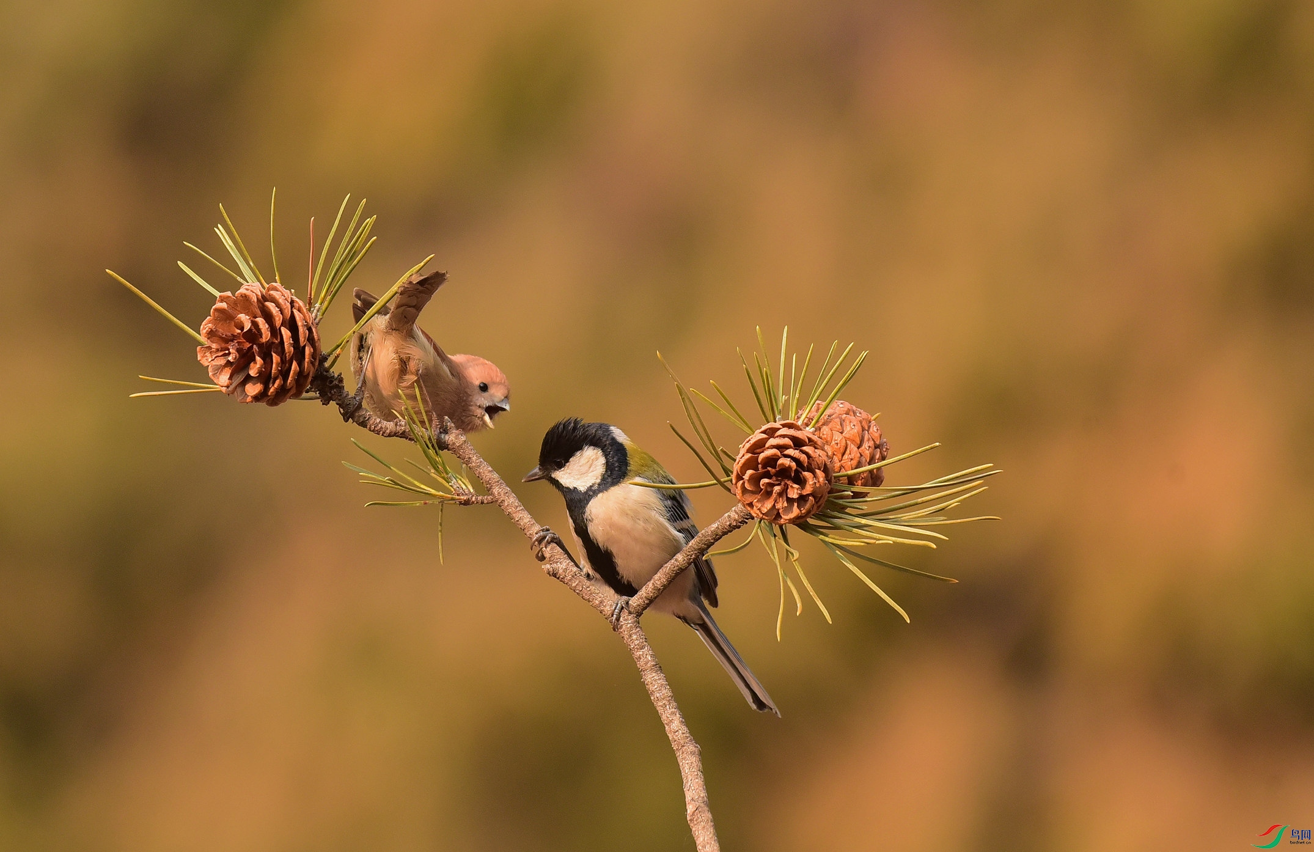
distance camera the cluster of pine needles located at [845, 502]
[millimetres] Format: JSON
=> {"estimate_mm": 418}
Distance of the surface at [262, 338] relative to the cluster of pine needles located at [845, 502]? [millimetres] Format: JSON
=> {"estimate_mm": 214}
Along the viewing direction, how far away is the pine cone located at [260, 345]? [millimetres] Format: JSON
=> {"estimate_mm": 390}
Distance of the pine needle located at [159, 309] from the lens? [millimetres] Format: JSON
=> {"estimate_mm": 398}
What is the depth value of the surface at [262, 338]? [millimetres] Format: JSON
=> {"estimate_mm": 390}
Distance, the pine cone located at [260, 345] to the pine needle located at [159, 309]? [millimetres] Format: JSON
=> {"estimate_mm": 41}
